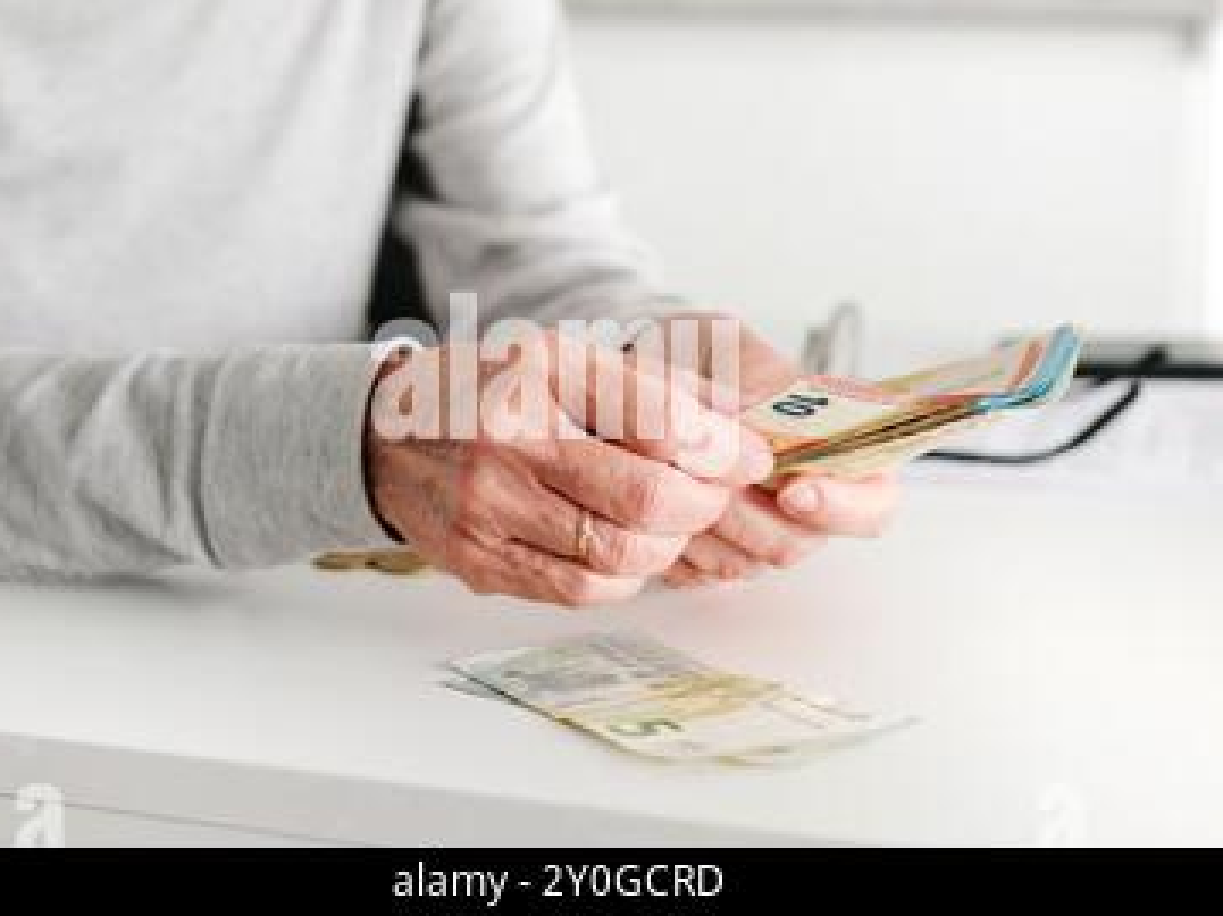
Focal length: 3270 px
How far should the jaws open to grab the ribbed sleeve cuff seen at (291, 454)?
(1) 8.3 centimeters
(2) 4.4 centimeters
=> 1
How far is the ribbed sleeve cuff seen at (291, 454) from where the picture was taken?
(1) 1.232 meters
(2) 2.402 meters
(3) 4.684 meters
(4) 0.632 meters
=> 1
